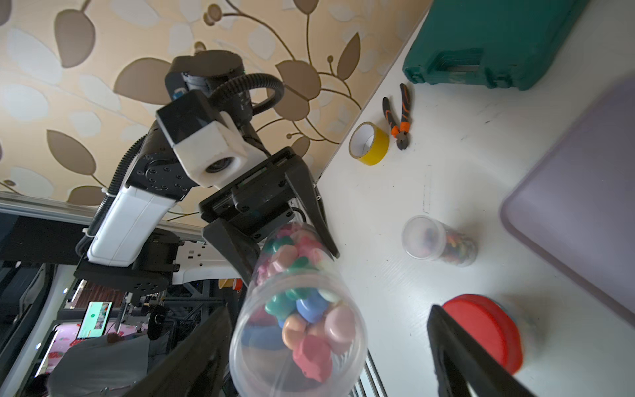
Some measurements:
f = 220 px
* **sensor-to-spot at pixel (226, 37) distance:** 50.9 cm.
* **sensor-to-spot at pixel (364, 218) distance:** 53.8 cm.
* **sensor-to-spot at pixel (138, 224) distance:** 30.7 cm.
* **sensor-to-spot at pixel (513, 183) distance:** 32.2 cm.
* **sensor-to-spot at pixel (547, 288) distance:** 27.1 cm.
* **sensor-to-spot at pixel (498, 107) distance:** 36.2 cm.
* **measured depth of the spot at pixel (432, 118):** 45.5 cm.
